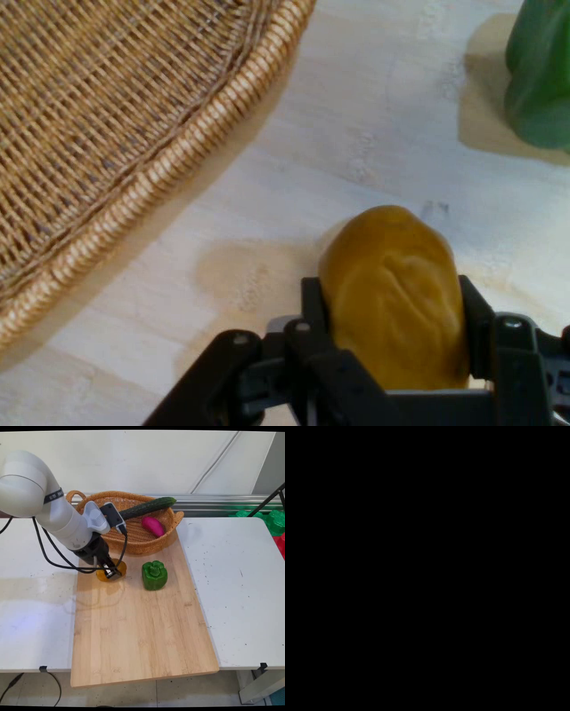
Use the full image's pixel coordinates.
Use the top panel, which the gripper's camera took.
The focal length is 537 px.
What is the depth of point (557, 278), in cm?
23.6
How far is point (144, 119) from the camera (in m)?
0.254
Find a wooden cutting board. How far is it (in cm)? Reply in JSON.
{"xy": [294, 204], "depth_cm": 25.8}
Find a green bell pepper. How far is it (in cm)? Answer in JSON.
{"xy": [541, 75], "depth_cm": 18.4}
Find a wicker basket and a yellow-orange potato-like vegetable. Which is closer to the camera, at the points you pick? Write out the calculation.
Wicker basket: at (116, 116), depth ≈ 25.8 cm
Yellow-orange potato-like vegetable: at (391, 284), depth ≈ 15.7 cm
Depths: 15.7 < 25.8
Closer: yellow-orange potato-like vegetable
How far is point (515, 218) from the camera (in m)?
0.242
